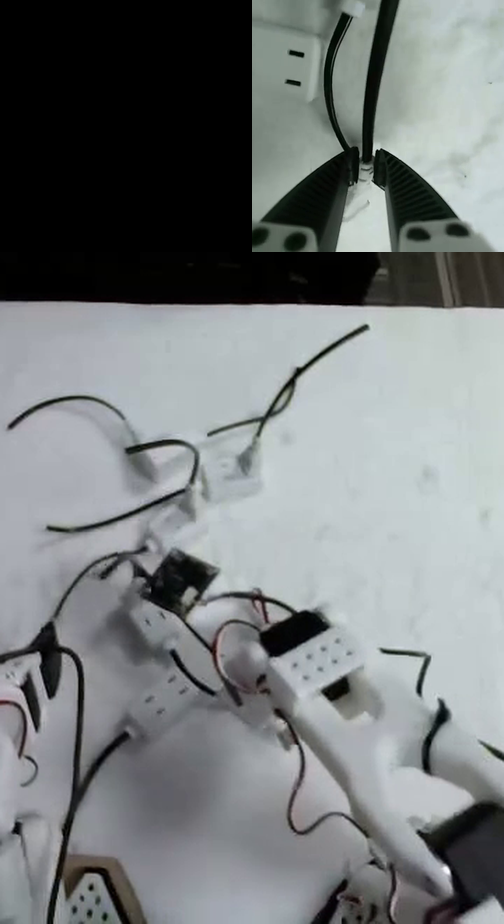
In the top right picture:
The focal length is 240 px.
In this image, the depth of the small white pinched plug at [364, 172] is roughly 12.8 cm.
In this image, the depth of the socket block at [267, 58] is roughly 10.8 cm.
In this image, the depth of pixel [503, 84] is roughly 13.3 cm.
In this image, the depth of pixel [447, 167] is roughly 14.5 cm.
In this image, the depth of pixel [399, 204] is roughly 9.1 cm.
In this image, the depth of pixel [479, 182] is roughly 15.0 cm.
